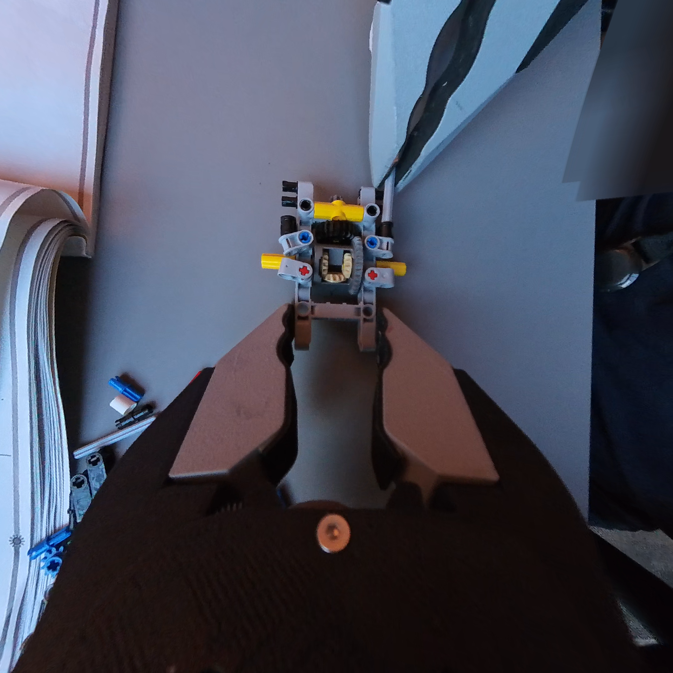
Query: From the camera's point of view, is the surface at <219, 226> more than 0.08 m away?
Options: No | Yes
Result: Yes
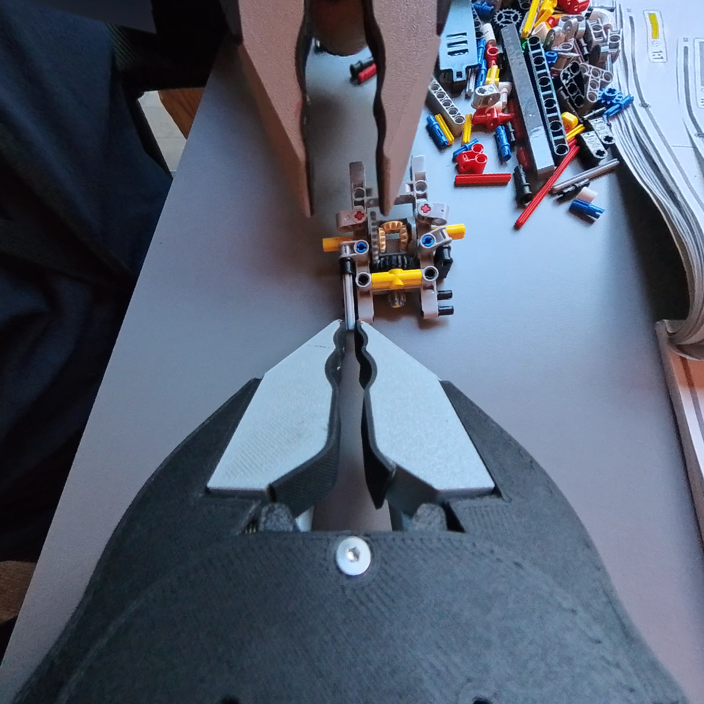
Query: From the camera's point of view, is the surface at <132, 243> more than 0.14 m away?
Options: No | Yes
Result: Yes
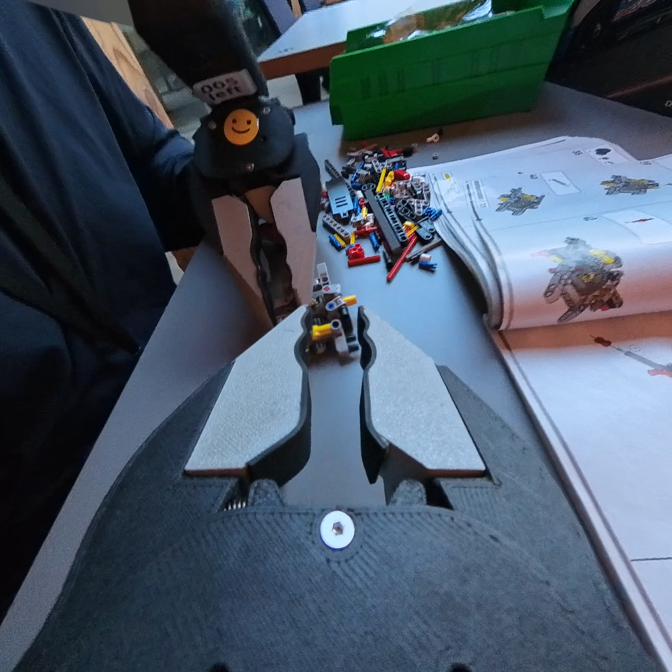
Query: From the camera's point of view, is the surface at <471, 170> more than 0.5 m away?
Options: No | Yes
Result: No
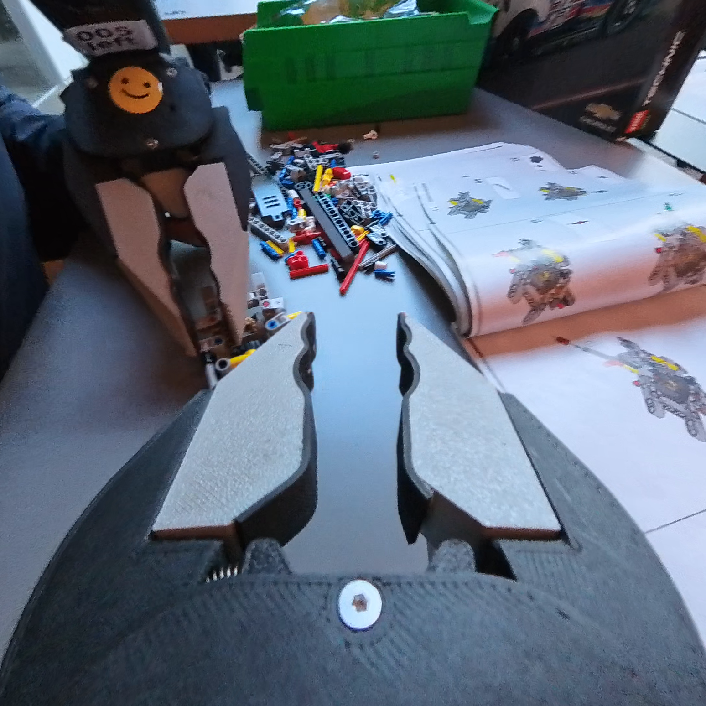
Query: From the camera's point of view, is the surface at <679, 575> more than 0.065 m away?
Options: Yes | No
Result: Yes
